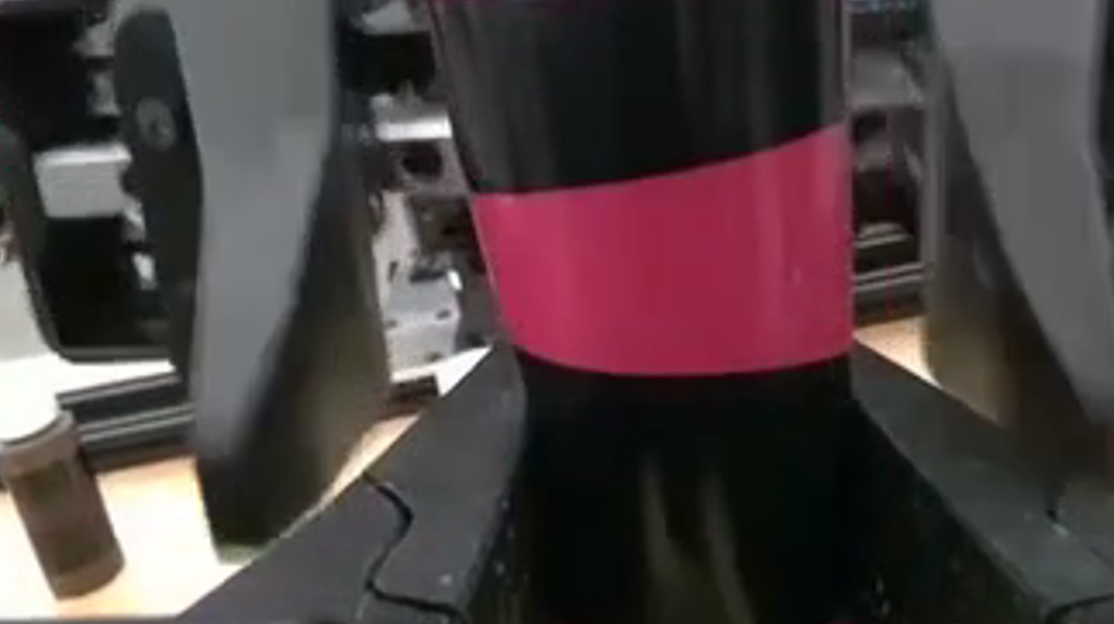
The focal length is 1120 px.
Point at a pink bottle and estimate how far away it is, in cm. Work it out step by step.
Position in the image: (657, 201)
Edge pixels: (463, 157), (846, 148)
Span in the image = √((846 - 463)² + (157 - 148)²) = 383 px
Physical span ≈ 2.9 cm
Distance from the camera = focal length × physical span / span in the image = 1120 × 2.9 / 383 = 8.5 cm
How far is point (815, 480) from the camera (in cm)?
8.6
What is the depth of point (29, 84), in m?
0.161
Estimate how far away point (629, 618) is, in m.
0.087
